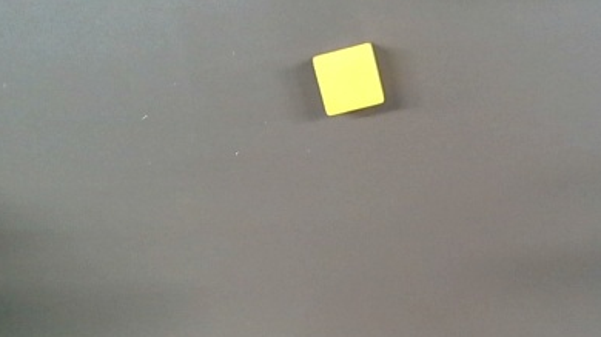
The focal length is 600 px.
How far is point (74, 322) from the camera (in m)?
0.613
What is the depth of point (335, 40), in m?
0.525
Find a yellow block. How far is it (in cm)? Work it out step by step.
Pixel: (349, 77)
Edge pixels: (341, 50), (356, 110)
Size in the image = √((356 − 341)² + (110 − 50)²) = 62 px
True size ≈ 5.0 cm
Distance = focal length × true size / size in the image = 600 × 5.0 / 62 = 48.4 cm
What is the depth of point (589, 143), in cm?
54.6
